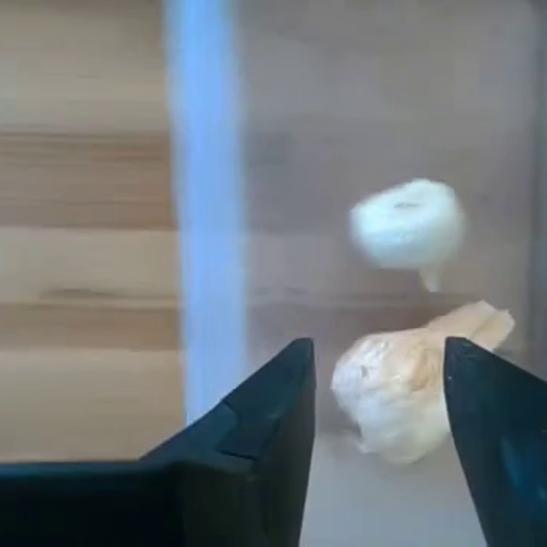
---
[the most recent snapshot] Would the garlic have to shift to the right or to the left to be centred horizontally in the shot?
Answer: left
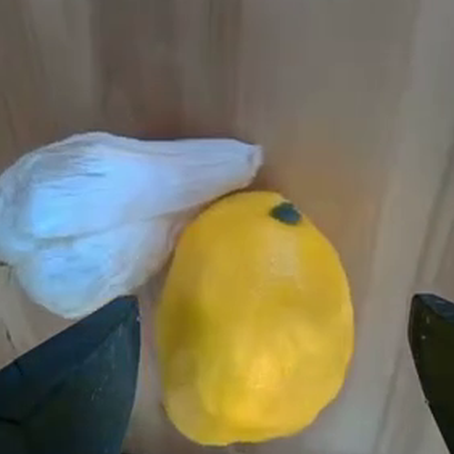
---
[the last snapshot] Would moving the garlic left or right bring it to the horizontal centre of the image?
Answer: right
